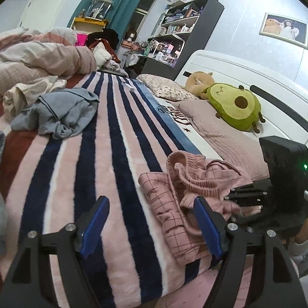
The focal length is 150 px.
**Question:** Measure how far the tan toy at x=198, y=79 and the surface at x=242, y=121 are from each other.
A. 31.0 centimetres
B. 62.8 centimetres
**Answer:** B.

**Question:** If I'm looking through this camera, how far away is the tan toy at x=198, y=79?
A. 56.3 centimetres
B. 40.1 centimetres
C. 110.7 centimetres
D. 78.9 centimetres
**Answer:** C.

**Question:** Next, the distance between the avocado toy at x=236, y=106 and the pink-and-navy striped plush blanket at x=110, y=147.
A. 7.2 centimetres
B. 74.2 centimetres
C. 15.6 centimetres
D. 34.1 centimetres
**Answer:** B.

**Question:** Which is farther out, the avocado toy at x=236, y=106 or the pink-and-navy striped plush blanket at x=110, y=147?
A. the avocado toy
B. the pink-and-navy striped plush blanket
**Answer:** A.

**Question:** I want to know how far the surface at x=238, y=134 is from the camera.
A. 33.4 centimetres
B. 18.2 centimetres
C. 112.5 centimetres
D. 61.3 centimetres
**Answer:** D.

